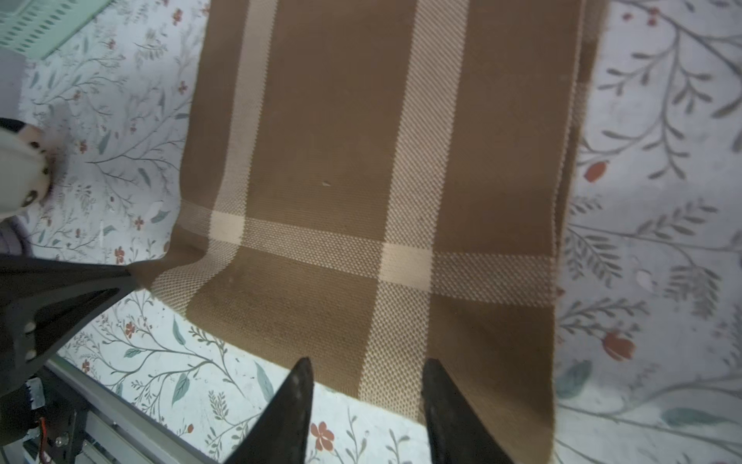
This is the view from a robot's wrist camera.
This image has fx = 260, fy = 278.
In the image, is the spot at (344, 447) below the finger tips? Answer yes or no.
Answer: yes
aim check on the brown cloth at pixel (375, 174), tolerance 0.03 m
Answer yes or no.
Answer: no
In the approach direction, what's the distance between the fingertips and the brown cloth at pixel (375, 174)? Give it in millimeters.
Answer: around 99 mm
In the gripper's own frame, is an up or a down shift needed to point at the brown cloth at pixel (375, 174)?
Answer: up
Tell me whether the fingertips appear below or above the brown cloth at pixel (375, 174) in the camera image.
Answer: below
